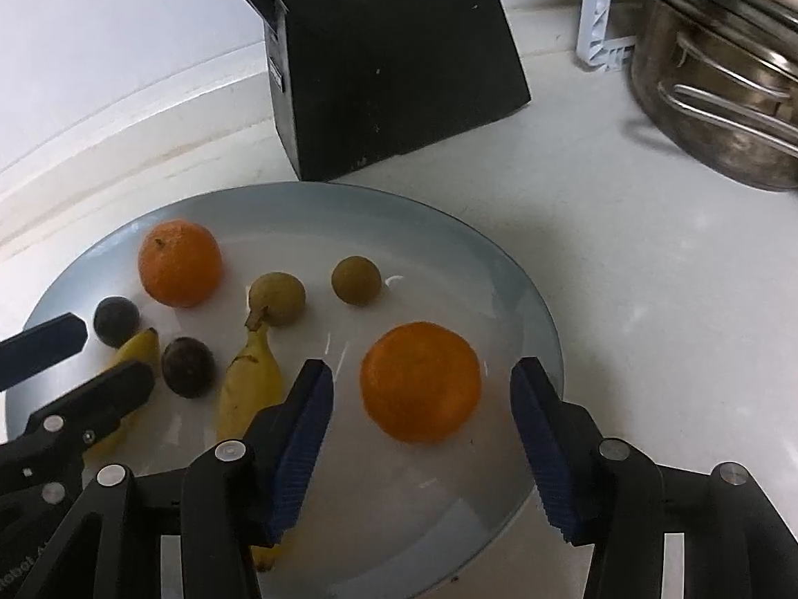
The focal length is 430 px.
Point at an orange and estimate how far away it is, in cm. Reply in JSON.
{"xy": [421, 382], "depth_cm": 14.3}
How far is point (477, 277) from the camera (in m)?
0.191
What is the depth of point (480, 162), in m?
0.268
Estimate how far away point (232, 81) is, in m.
0.286
